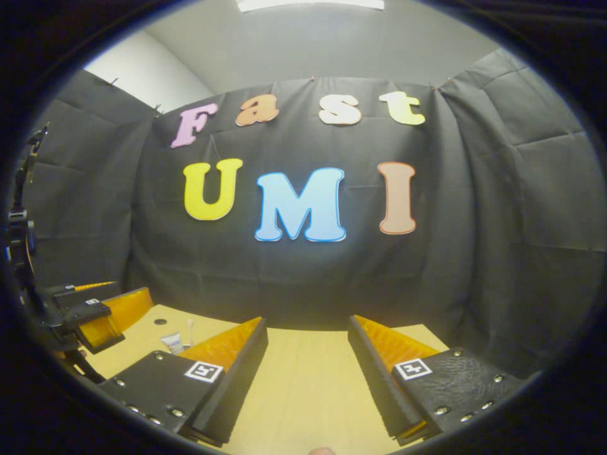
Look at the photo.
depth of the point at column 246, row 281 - 89 cm.
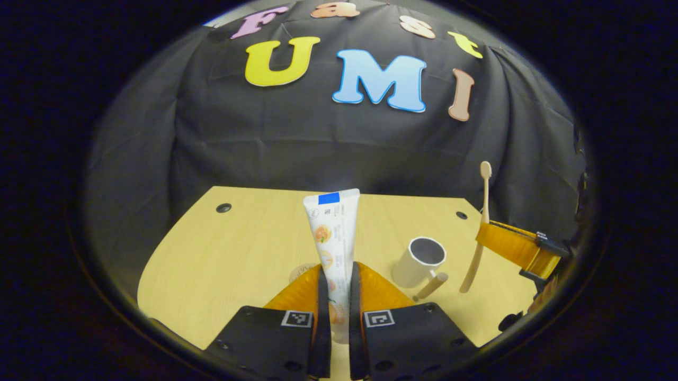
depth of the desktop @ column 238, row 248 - 33 cm.
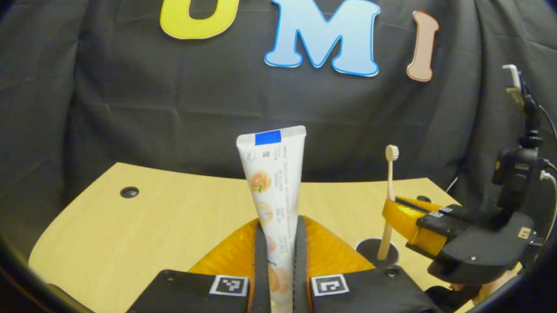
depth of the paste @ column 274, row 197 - 10 cm.
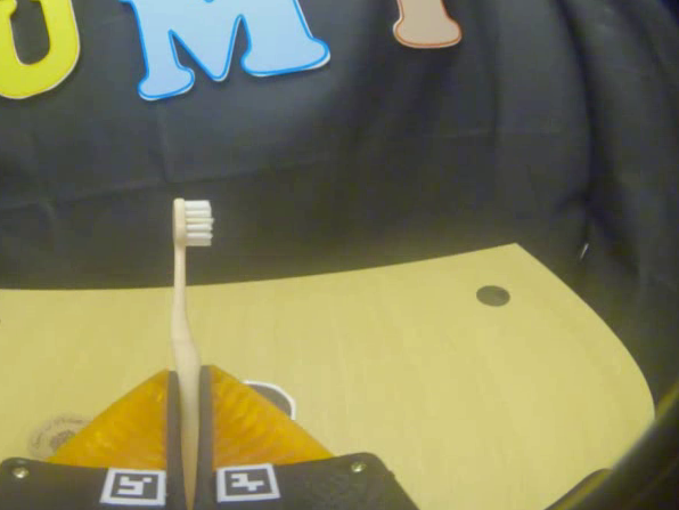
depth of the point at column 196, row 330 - 47 cm.
